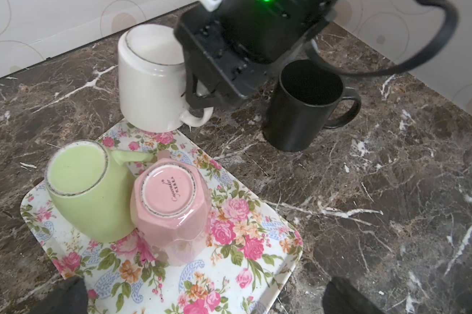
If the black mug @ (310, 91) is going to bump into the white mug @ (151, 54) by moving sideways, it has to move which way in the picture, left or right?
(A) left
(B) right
A

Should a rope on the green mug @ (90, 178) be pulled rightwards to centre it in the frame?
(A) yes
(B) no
A

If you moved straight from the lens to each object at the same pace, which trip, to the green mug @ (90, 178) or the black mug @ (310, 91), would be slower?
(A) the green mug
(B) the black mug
B

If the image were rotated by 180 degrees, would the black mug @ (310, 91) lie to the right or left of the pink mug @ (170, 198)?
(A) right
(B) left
B

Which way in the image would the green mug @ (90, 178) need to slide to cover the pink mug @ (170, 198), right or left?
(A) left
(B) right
B

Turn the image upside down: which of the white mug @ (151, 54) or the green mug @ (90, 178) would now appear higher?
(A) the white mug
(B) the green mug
B

